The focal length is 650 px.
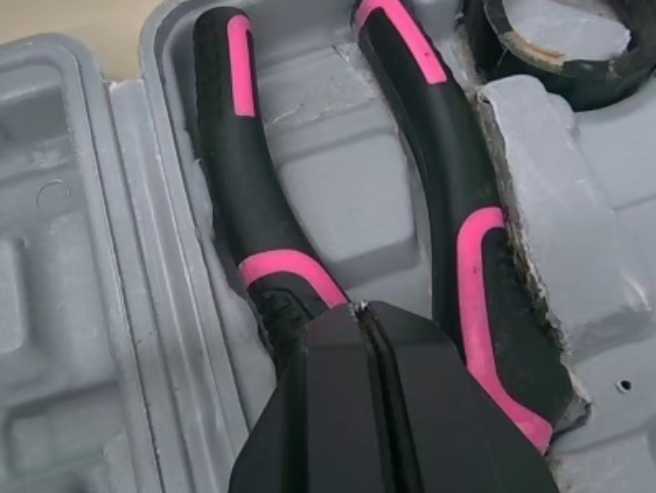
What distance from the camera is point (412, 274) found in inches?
5.16

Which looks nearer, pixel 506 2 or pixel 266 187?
pixel 266 187

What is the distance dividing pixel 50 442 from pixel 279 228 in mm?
58

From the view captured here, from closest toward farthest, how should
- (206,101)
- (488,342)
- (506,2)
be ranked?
(488,342) → (206,101) → (506,2)

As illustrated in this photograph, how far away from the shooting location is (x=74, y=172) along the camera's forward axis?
142mm

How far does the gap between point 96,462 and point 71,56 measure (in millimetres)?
84

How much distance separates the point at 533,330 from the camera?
0.361ft

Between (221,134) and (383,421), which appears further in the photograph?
(221,134)

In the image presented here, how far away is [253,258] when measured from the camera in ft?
0.381

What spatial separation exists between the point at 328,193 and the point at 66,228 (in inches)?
2.24

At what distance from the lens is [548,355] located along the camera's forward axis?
109mm

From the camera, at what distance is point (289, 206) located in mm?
125

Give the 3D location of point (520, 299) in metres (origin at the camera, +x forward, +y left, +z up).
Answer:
(0.113, -0.033, -0.009)

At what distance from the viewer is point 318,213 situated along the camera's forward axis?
0.138 m

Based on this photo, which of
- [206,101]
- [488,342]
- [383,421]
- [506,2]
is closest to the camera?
[383,421]

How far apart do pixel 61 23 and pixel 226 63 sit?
71 mm

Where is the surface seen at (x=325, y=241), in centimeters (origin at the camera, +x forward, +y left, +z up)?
(13.5, 0.1, 0.1)

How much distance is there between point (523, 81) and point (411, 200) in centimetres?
3.3

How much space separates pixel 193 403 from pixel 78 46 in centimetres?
8.2

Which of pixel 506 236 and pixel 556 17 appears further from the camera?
pixel 556 17

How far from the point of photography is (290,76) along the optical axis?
0.154 meters

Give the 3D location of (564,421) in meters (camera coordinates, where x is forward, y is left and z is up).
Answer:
(0.113, -0.041, -0.030)

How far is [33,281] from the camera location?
130mm
